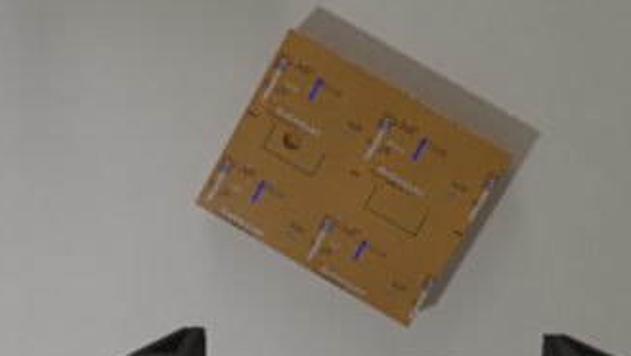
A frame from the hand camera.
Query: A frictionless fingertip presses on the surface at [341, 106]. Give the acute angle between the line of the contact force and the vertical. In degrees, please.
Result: 0
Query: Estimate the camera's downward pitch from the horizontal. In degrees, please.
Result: 78
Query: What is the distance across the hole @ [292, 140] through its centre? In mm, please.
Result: 9
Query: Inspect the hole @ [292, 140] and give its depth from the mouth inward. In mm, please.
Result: 4
